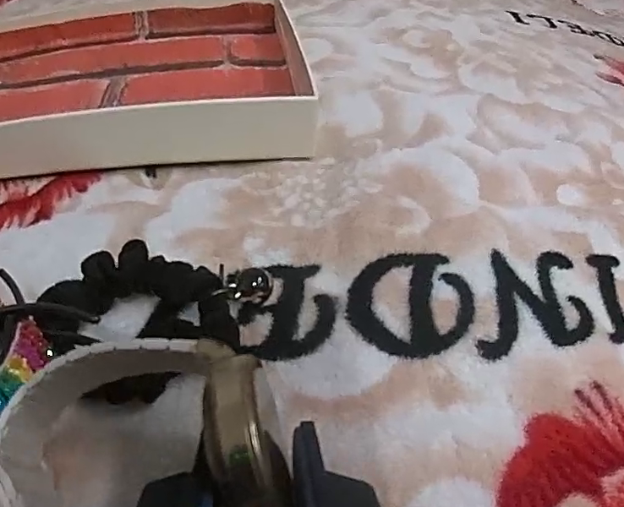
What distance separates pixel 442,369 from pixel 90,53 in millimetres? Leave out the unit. 369
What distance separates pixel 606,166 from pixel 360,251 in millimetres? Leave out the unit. 178
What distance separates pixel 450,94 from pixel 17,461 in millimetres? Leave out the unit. 309
